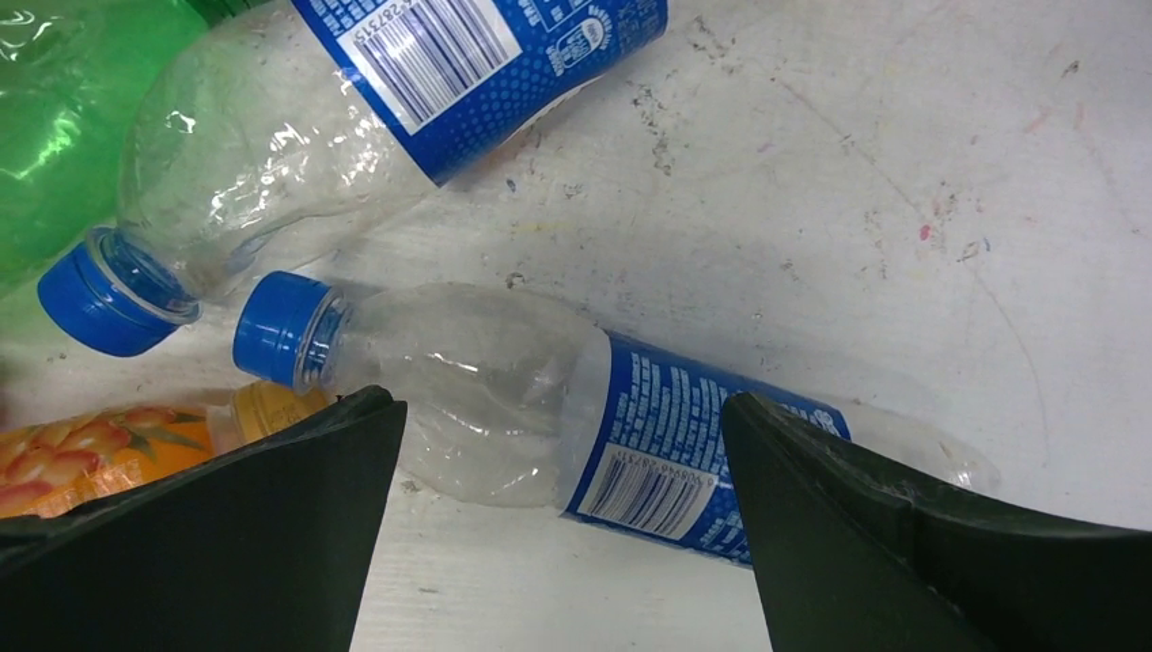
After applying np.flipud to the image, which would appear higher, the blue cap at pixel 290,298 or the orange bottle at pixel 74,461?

The orange bottle.

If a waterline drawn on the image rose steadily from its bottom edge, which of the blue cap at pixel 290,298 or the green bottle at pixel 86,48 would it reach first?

The blue cap.

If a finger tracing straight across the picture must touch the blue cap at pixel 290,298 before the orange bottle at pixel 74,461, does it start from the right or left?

Right.

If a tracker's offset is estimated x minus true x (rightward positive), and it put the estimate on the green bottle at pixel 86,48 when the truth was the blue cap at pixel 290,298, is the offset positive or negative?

Negative.

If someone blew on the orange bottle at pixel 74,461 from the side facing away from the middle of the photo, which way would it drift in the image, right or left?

Right.

